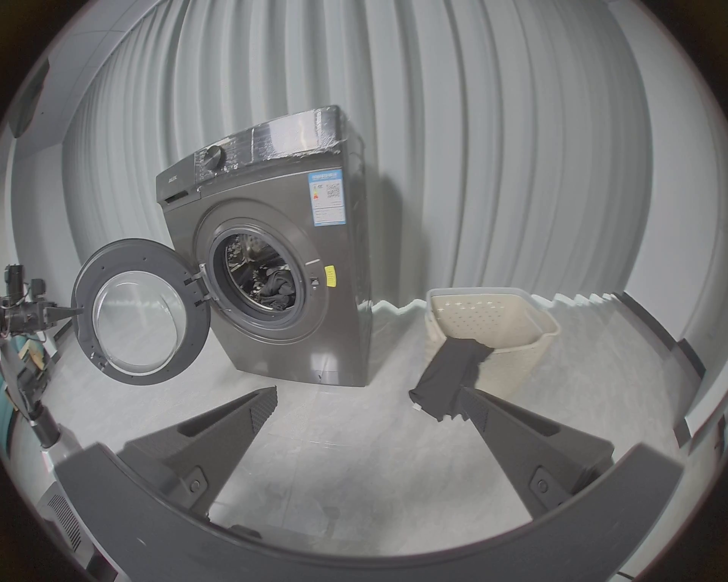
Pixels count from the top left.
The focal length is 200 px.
Query: What's the z-distance of pixel (430, 368) from the camera? No need to be exact.
Result: ~0.48 meters
Query: Hey, which is nearer the camera, pixel (421, 327) or pixel (327, 388)?
Result: pixel (327, 388)
Query: What's the 3D distance pixel (431, 256) to pixel (270, 235)? No need to be exact.
Result: ~0.82 meters
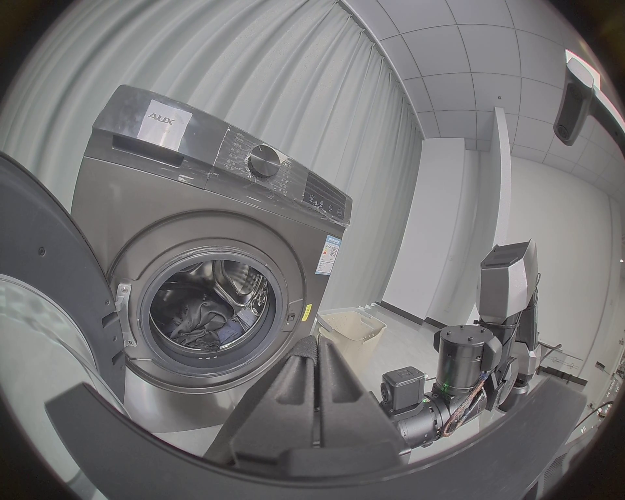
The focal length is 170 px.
Query: What's the z-distance of pixel (419, 262) from the camera? No need to be exact.
Result: ~2.18 meters
Query: Hey, which is nearer the camera, pixel (295, 180) or pixel (321, 221)?
Result: pixel (295, 180)
Query: What's the 3D distance pixel (392, 349) to pixel (385, 237)? No need to be exact.
Result: ~1.23 meters
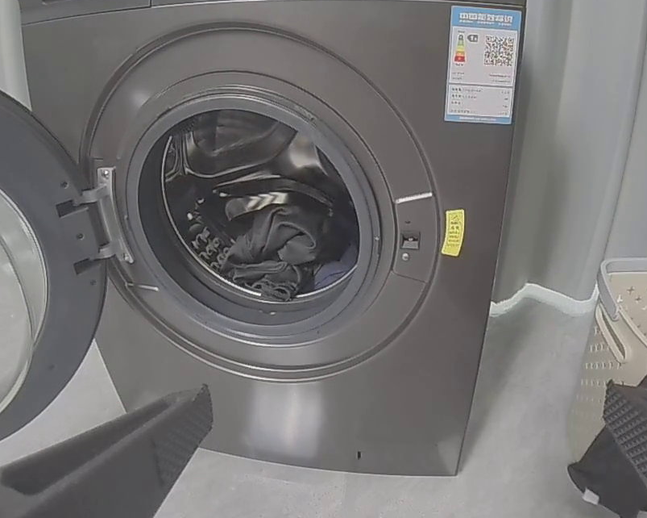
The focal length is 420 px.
Query: What's the z-distance of pixel (496, 152) from the camera? No need to be exact.
Result: ~0.38 meters
Query: Hey, which is nearer the camera, pixel (528, 313) or pixel (188, 265)?
Result: pixel (188, 265)
Query: What's the 3D distance pixel (230, 457) to pixel (528, 313)? No need to be exact.
Result: ~0.81 meters
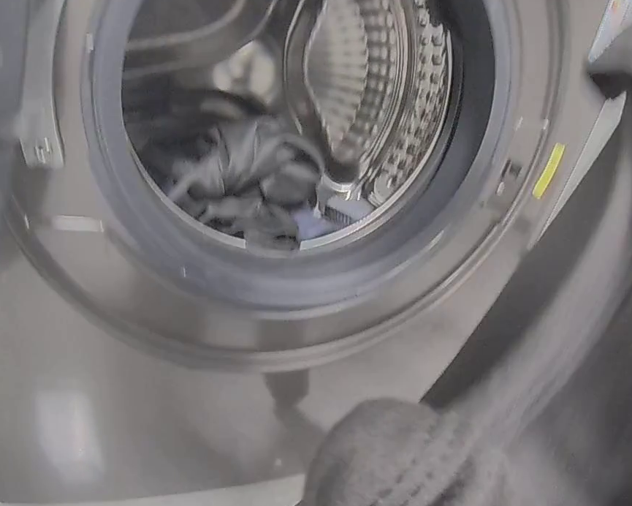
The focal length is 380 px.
Query: What's the z-distance of pixel (165, 343) from the camera? No need to be exact.
Result: ~0.29 meters
Query: Hey, which is nearer the camera, pixel (184, 175) or pixel (413, 374)?
Result: pixel (184, 175)
Query: What's the 3D distance pixel (184, 175) to pixel (272, 308)? No need to be exact.
Result: ~0.16 meters
